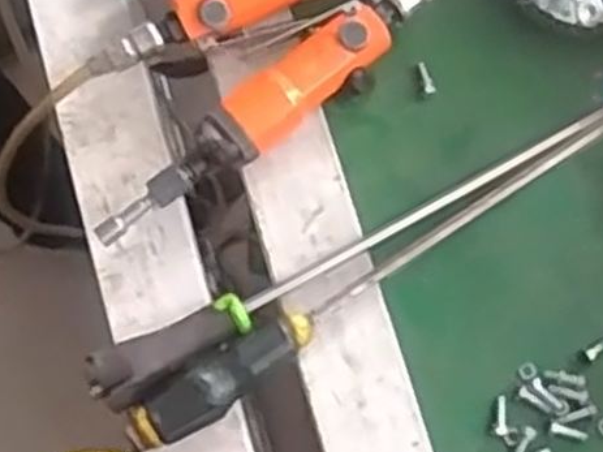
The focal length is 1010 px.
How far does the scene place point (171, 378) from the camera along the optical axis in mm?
593

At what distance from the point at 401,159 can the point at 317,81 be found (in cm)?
7.4

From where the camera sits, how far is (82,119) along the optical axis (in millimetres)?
657

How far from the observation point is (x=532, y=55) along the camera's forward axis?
647mm

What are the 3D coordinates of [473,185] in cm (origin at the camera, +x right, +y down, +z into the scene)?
(10.9, -2.5, 63.1)

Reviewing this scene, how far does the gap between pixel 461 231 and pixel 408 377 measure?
0.097 meters

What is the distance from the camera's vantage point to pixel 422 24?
65.7 centimetres

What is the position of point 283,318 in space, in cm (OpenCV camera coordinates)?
(-1.1, 5.5, 60.2)

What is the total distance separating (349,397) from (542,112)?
219 mm

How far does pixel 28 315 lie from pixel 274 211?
0.831 metres

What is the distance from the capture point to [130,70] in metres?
0.661

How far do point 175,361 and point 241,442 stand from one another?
63 millimetres

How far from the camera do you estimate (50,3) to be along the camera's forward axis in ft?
2.243

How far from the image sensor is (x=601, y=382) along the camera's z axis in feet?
1.994

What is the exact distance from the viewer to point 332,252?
63.0 cm

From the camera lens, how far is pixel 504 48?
0.651 m

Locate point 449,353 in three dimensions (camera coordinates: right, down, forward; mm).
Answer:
(91, 78, 617)

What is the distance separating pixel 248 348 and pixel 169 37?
204 millimetres
